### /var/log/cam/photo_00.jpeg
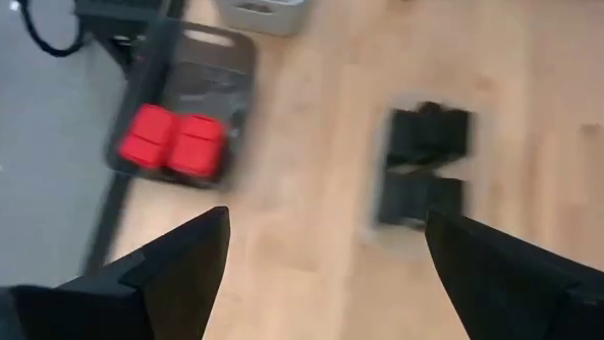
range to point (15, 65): 1280 mm.
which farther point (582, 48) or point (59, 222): Point (59, 222).
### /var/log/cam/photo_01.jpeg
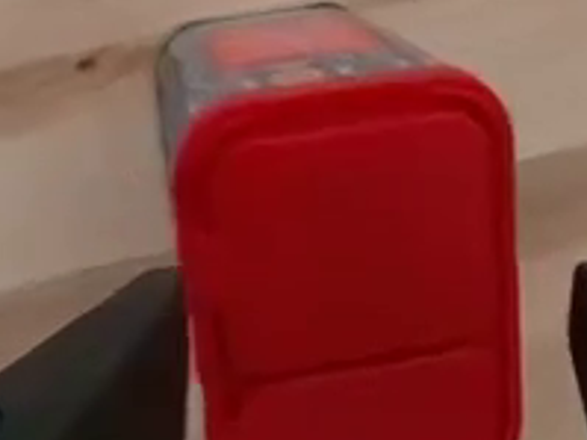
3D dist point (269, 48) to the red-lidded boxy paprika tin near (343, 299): 57 mm.
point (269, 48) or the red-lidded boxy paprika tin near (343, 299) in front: The red-lidded boxy paprika tin near (343, 299).
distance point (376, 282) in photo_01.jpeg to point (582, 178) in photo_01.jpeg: 114 mm.
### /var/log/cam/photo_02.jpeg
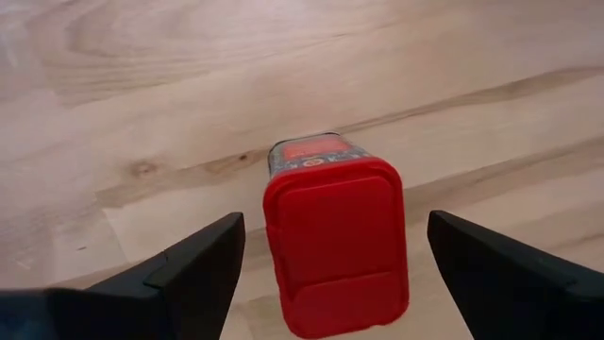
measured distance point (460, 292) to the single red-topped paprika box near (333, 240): 41 mm.
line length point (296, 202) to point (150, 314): 53 mm.
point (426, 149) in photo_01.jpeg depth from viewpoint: 129 mm.
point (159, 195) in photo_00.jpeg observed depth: 422 mm.
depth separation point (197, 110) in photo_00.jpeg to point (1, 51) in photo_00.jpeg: 833 mm.
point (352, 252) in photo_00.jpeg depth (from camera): 433 mm.
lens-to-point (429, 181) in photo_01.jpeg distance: 130 mm.
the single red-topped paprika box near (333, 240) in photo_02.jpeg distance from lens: 104 mm.
